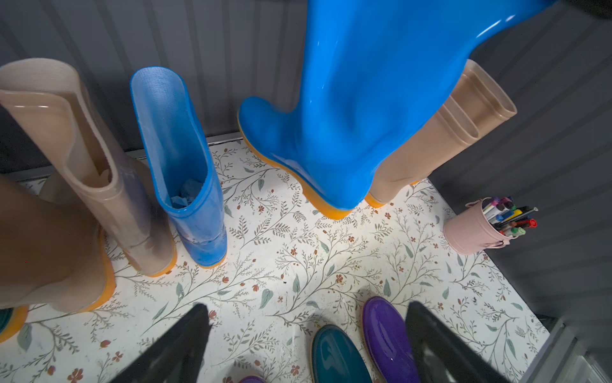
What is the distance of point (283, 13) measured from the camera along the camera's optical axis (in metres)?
0.411

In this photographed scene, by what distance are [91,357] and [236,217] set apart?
0.889 feet

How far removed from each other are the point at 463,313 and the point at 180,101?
631 millimetres

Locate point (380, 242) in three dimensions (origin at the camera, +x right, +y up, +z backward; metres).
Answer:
(0.176, -0.114, -0.503)

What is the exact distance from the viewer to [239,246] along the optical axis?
1.378 feet

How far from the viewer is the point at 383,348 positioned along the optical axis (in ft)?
1.159

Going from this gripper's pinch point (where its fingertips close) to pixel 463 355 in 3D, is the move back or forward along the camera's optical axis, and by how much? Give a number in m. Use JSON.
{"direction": "back", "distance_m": 0.031}

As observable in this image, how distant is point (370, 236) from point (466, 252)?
25.5 centimetres

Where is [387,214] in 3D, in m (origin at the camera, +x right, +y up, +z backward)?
(0.209, -0.056, -0.549)

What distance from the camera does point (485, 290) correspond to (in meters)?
0.507

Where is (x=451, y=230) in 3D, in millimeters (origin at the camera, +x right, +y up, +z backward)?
(369, -94, -544)

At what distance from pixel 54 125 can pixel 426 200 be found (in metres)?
0.712

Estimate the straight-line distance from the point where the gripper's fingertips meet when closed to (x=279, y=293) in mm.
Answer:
330

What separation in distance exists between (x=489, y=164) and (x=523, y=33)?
271mm

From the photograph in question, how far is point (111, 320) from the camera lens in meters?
0.321

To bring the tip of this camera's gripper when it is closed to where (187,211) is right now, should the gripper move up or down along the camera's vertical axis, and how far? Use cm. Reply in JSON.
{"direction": "up", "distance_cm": 3.5}

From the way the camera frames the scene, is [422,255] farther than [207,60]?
Yes

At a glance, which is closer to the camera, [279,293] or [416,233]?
[279,293]

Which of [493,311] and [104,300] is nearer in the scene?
[104,300]

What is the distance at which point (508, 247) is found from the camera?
571mm

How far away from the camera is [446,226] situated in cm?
56.1

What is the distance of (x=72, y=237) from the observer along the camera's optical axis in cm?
28.6

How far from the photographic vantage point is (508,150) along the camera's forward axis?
517 mm

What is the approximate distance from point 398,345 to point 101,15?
25.55 inches

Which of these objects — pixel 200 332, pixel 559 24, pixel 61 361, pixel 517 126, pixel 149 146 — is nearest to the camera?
pixel 200 332

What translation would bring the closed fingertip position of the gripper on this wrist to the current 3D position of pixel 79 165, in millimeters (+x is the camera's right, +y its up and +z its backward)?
(-172, 69, -68)

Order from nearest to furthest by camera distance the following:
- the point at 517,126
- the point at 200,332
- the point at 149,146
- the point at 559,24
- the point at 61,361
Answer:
the point at 200,332 < the point at 149,146 < the point at 61,361 < the point at 559,24 < the point at 517,126
